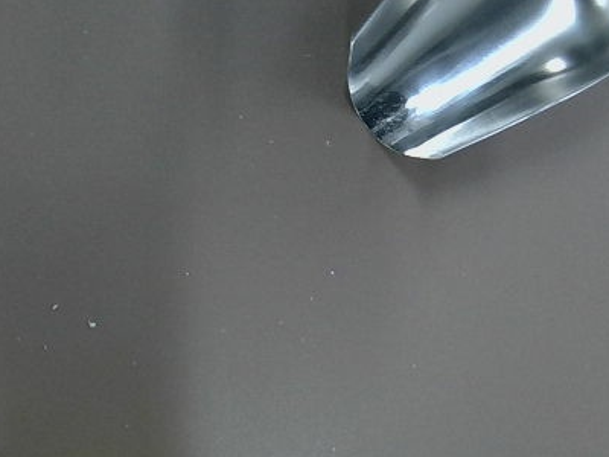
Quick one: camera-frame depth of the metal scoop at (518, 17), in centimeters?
32.2 cm
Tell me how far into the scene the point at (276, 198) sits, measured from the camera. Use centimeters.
34.5 cm
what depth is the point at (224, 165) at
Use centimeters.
34.4 cm
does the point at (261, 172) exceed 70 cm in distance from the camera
no
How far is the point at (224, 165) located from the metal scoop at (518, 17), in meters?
0.151 m
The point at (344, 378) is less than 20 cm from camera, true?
no
